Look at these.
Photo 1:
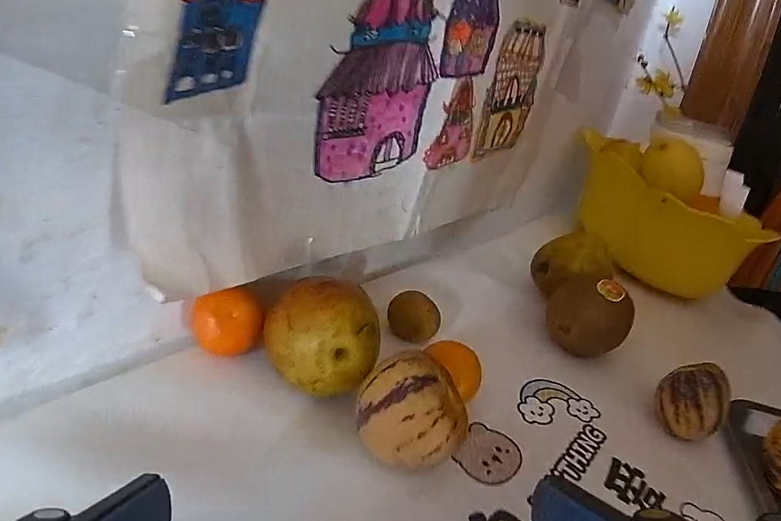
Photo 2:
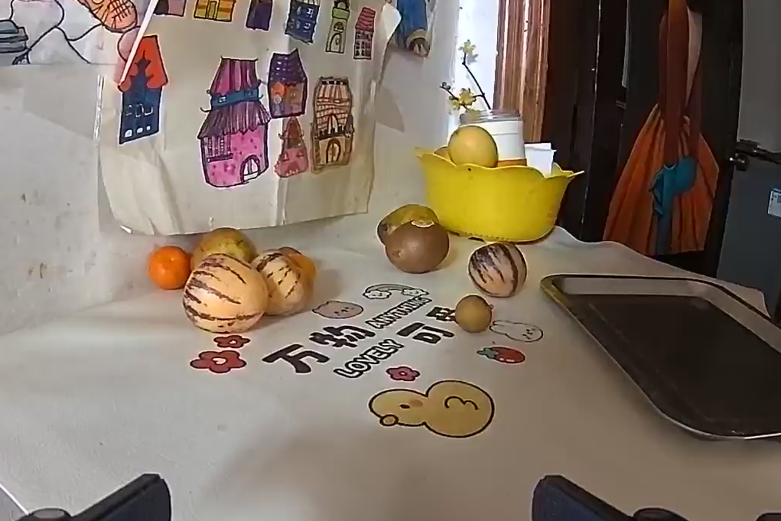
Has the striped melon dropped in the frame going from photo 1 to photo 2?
No.
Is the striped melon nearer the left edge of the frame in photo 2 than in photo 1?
Yes.
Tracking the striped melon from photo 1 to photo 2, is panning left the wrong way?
No.
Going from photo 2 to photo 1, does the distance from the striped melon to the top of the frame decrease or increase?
Increase.
